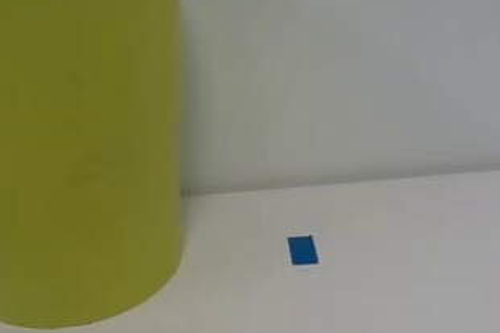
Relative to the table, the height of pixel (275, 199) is 0.0 in.
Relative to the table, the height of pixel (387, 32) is 4.9 in.
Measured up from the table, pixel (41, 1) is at 8.0 in.
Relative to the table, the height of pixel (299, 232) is 0.0 in.
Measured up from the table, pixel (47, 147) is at 5.0 in.
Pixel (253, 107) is 2.8 in above the table.
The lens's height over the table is 10.0 in.
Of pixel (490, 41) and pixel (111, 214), pixel (490, 41) is higher.
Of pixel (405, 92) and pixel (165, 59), pixel (405, 92) is lower.
